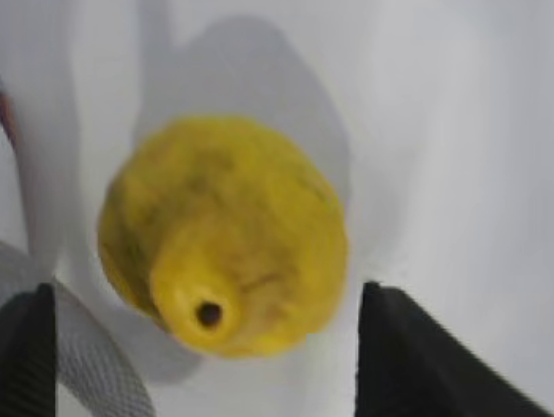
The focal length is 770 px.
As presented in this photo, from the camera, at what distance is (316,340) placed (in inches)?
10.06

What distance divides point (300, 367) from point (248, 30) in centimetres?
11.4

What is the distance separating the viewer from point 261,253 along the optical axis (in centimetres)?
19.1

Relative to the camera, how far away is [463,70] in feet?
0.834

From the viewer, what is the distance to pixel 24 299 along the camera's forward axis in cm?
11.0

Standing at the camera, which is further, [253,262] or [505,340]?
[505,340]

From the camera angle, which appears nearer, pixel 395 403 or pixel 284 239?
pixel 395 403

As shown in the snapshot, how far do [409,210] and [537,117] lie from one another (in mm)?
49

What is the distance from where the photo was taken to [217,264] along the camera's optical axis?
180mm

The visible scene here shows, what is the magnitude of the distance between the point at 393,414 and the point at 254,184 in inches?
4.21

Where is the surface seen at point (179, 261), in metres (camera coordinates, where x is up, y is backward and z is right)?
(-0.012, -0.179, -0.023)

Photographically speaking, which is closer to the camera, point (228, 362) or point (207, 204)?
point (207, 204)

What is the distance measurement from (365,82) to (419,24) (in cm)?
2.5

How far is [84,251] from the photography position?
0.268 meters

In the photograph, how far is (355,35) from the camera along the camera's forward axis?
0.260 meters

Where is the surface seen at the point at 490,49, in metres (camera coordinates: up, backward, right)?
(0.051, -0.254, 0.068)

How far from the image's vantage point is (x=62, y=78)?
0.895 feet

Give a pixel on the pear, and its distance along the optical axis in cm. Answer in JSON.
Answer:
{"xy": [224, 237], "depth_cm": 18.7}
